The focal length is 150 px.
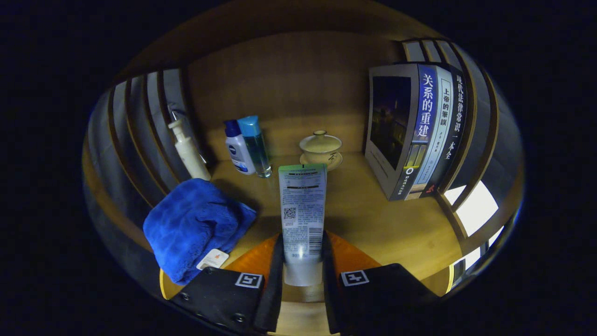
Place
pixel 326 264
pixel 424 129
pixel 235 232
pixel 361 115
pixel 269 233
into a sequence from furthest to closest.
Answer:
pixel 361 115 → pixel 269 233 → pixel 235 232 → pixel 424 129 → pixel 326 264

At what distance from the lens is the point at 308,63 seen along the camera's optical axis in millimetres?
241

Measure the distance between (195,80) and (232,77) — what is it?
12.0 centimetres

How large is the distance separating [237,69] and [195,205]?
33.4 cm

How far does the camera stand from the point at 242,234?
198mm

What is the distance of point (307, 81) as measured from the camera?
27.3 centimetres

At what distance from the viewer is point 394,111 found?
190 millimetres

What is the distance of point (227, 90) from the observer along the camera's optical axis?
0.926 ft

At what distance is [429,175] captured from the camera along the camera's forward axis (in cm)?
19.0

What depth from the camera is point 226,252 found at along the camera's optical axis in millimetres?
172

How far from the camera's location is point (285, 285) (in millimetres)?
139

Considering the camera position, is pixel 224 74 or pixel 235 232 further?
pixel 224 74

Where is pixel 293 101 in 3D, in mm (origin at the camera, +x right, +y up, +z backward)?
(-21, 187, -307)

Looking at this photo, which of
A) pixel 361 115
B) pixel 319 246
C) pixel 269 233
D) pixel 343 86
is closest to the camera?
pixel 319 246

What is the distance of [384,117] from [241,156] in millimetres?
295

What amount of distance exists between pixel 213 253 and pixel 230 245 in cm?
3.1

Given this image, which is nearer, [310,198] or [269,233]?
[310,198]

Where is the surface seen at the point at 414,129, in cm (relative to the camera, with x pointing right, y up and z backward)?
(14.4, 6.6, -14.9)

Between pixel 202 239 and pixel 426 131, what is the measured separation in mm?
324

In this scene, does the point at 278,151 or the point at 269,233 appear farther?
the point at 278,151

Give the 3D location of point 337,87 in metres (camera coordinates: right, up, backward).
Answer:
(0.077, 0.217, -0.278)

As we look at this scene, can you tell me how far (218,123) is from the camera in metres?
0.343

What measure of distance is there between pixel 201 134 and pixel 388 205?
0.505 m
